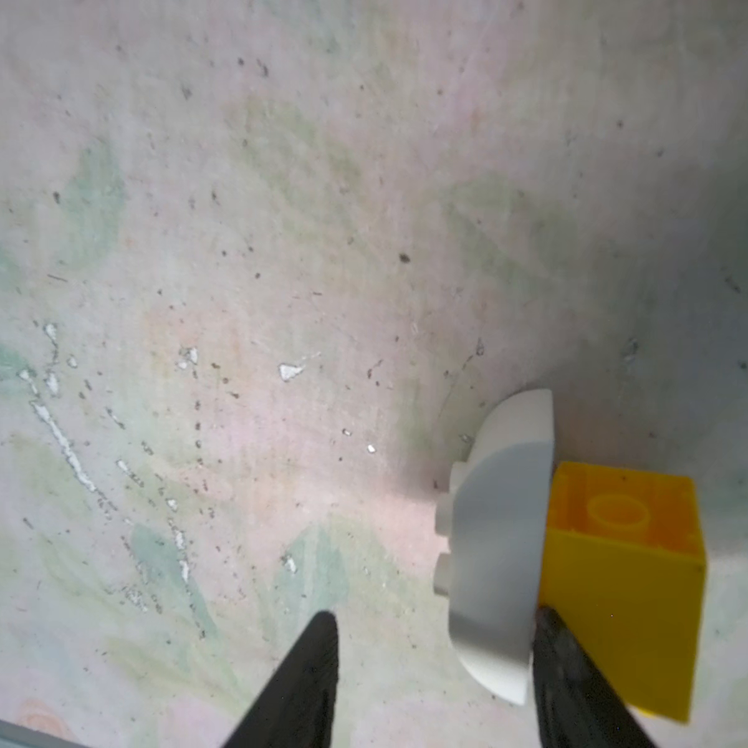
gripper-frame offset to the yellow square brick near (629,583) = right: 3.9 centimeters, up: 2.2 centimeters and back: 0.7 centimeters
